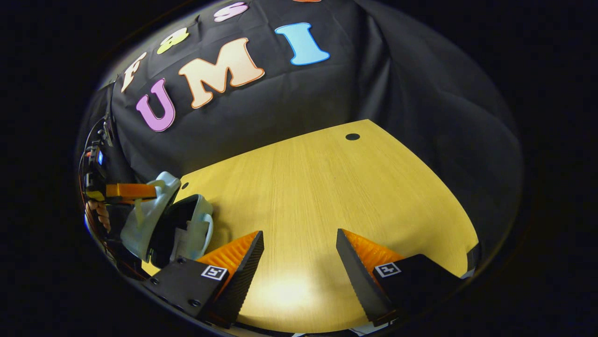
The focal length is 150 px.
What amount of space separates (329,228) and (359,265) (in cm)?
22.6

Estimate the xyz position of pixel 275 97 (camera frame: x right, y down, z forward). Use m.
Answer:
(-0.109, -0.393, 0.601)

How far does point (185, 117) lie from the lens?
593 millimetres

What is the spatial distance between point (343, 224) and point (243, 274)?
25.8 centimetres

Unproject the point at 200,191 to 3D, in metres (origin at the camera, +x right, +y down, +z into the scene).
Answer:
(-0.462, 0.098, 0.583)

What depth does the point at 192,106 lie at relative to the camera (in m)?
0.557

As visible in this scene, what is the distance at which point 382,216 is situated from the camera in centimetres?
27.0

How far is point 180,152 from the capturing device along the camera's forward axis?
28.24 inches

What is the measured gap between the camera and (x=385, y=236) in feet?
0.769

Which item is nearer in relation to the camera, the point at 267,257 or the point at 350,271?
the point at 350,271

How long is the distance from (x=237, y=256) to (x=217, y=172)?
0.694 m

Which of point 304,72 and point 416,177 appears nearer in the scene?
point 416,177

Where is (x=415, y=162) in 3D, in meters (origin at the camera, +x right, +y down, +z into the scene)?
(0.346, -0.034, 0.347)

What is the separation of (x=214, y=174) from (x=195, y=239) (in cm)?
44.8

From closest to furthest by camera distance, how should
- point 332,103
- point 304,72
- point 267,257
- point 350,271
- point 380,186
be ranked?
1. point 350,271
2. point 267,257
3. point 380,186
4. point 304,72
5. point 332,103

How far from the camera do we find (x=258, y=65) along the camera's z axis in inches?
19.32

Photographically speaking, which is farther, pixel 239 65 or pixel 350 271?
pixel 239 65

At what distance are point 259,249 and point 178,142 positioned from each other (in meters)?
0.932

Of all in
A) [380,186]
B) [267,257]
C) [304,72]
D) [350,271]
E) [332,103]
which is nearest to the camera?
[350,271]

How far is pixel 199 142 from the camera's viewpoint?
0.703 metres

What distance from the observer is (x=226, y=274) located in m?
0.063

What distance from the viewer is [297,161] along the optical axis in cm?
53.2

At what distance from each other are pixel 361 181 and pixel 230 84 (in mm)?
713
